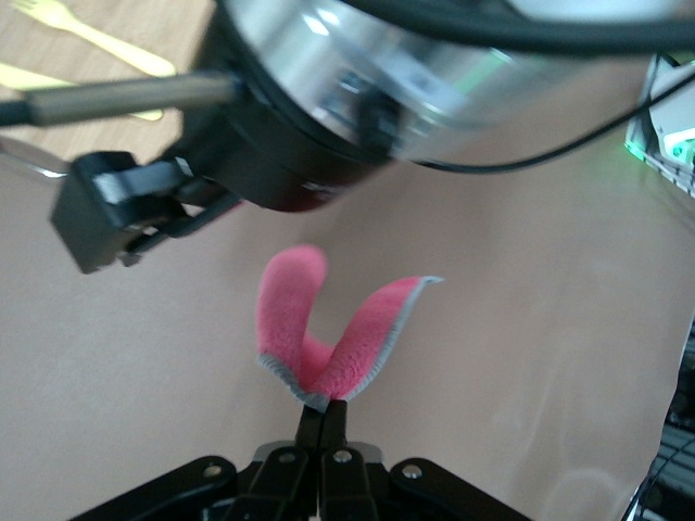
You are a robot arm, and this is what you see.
Can you tell how far the surface at (x=123, y=430) is from the camera, in cm? Answer in JSON.
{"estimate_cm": 46.2}
I need to know: is the surface at (x=557, y=56) over 4.3 centimeters from the camera? Answer in JSON.
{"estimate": true}
Based on this photo, what's the distance between the cloth located at (x=363, y=344) and the surface at (x=123, y=430), in cm? Answer in JSON.
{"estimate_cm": 40.7}
Does the cloth located at (x=363, y=344) lie farther from the camera than the surface at (x=276, y=261)? Answer in JSON.
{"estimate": false}
Tell me the distance between the camera and the surface at (x=503, y=266). I need it in cm. Answer in JSON.
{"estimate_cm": 62.1}
Distance, the surface at (x=33, y=177) to the surface at (x=557, y=56), in cm? Answer in JSON.
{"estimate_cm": 51.7}
